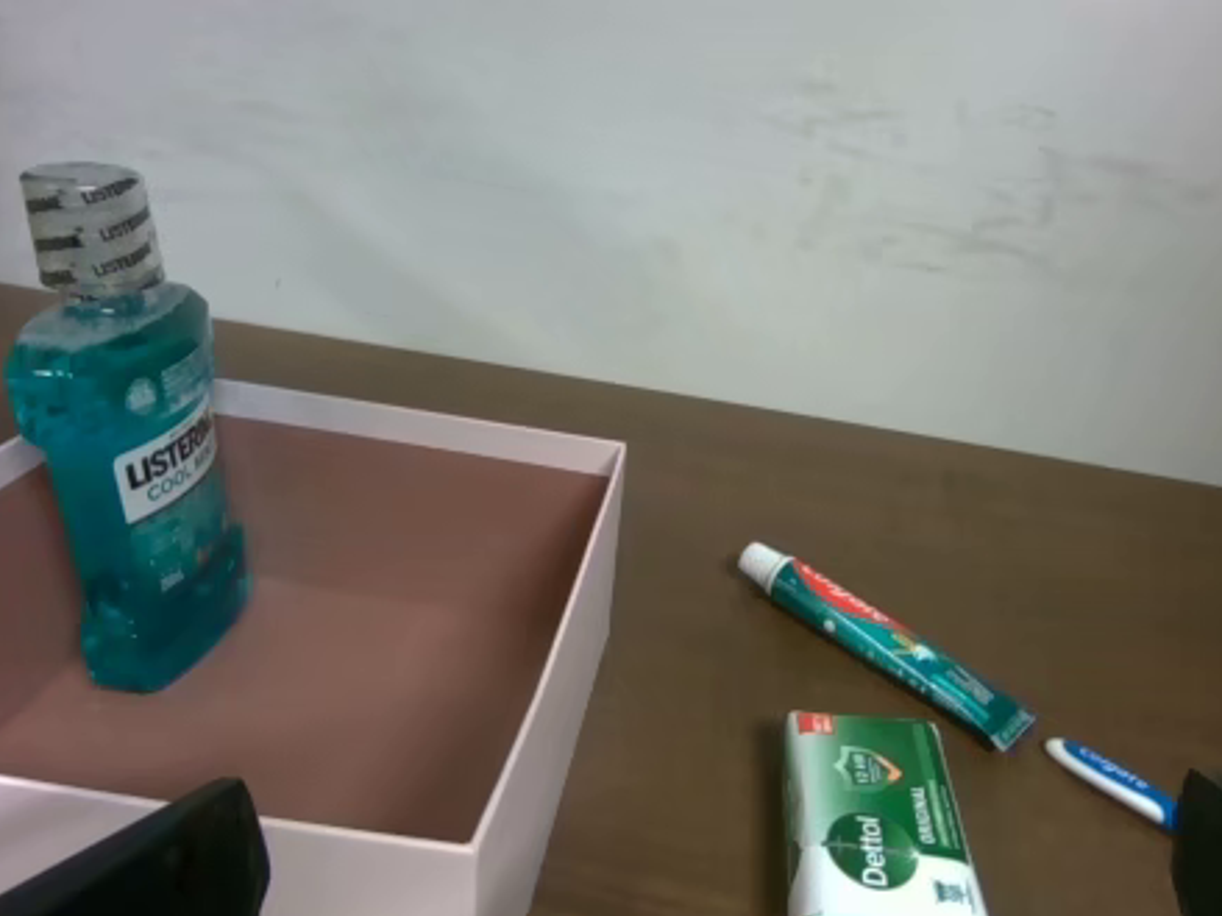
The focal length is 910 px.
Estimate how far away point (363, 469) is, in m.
0.355
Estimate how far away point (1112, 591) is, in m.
0.481
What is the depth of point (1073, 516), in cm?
55.2
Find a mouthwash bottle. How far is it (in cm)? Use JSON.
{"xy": [107, 366], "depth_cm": 26.6}
